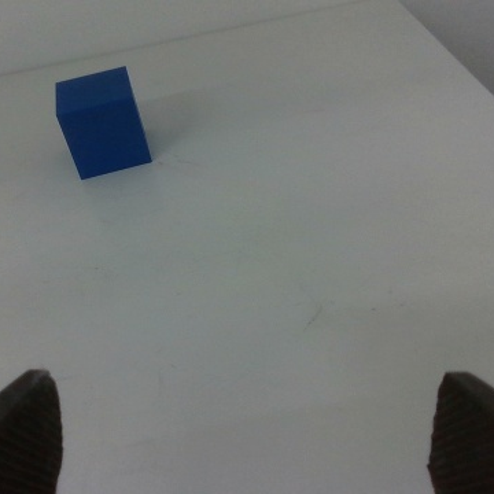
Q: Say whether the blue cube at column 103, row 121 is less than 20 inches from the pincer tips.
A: Yes.
